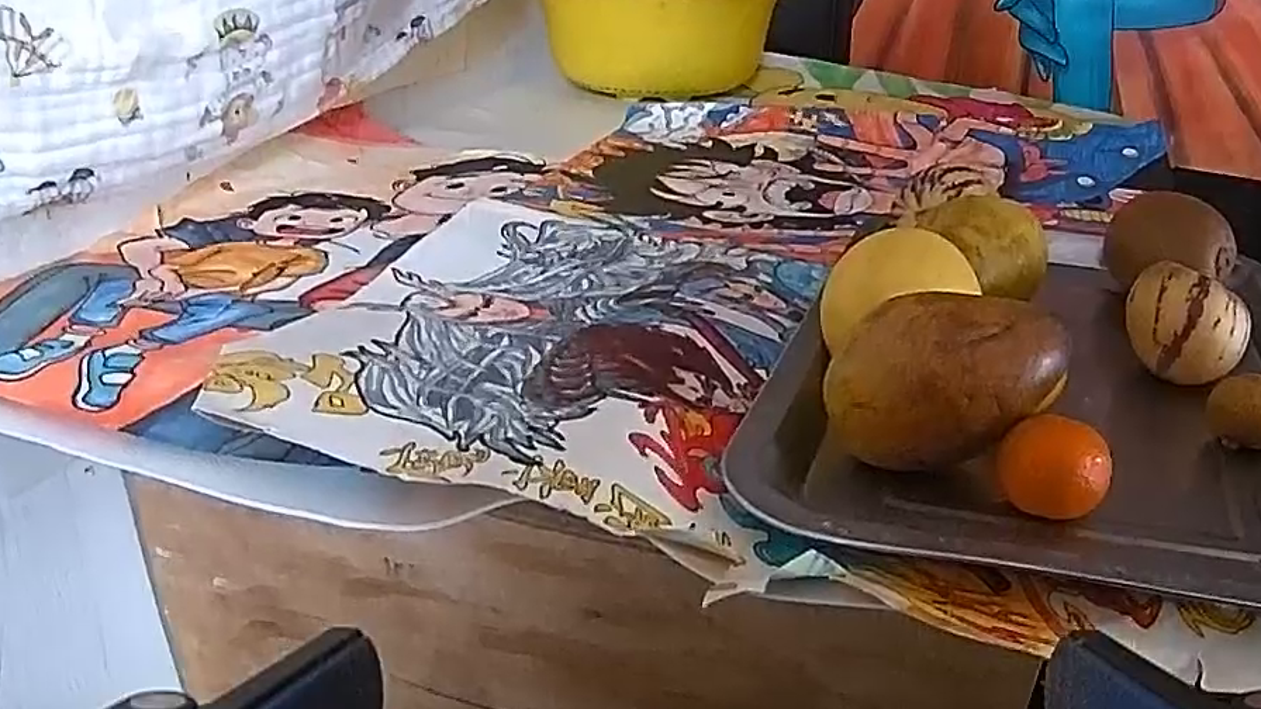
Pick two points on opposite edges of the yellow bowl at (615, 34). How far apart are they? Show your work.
True size ≈ 16.8 cm
Edges: (547, 33), (765, 35)
Apparent size = √((765 − 547)² + (35 − 33)²) = 218 px
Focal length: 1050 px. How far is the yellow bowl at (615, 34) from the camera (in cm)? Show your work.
Distance = focal length × true size ÷ apparent size = 1050 × 16.8 ÷ 218 = 80.9 cm
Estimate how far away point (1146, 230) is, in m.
0.428
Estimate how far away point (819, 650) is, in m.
0.409
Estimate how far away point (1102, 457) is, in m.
0.282
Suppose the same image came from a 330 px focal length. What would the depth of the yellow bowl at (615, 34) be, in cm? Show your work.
Distance = focal length × true size ÷ apparent size = 330 × 16.8 ÷ 218 = 25.4 cm
